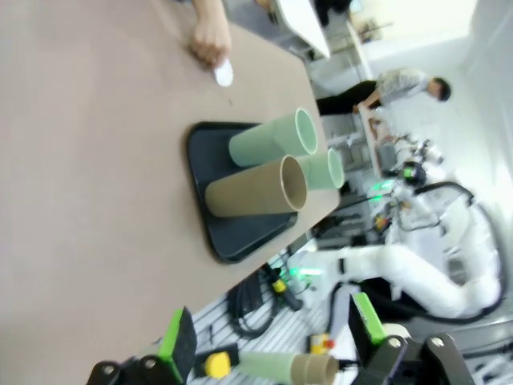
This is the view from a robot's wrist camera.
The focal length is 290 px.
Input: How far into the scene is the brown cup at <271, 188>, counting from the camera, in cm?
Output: 41.2 cm
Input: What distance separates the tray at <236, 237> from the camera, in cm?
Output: 54.6 cm
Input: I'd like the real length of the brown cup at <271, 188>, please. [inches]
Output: 6.5 in
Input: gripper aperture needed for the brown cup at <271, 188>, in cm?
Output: 7.2 cm
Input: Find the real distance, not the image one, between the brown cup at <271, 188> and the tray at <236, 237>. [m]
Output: 0.171 m
